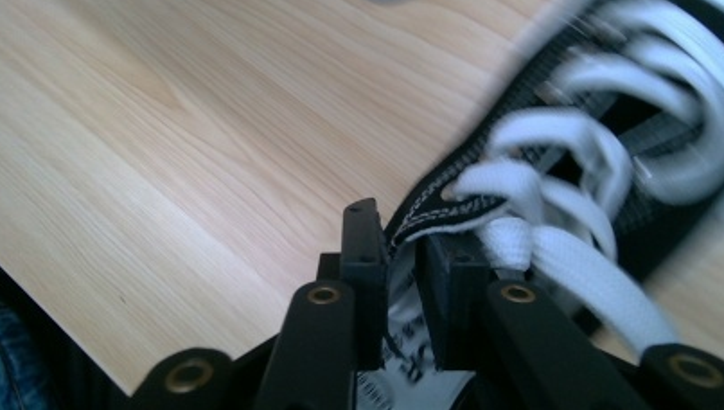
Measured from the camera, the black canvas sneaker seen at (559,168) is 9.5 cm away.
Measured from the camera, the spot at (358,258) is 7.9 cm away.
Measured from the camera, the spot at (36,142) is 21.0 cm away.
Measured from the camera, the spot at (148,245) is 19.0 cm away.
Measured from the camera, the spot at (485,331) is 6.8 cm away.
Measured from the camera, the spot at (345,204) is 17.6 cm away.
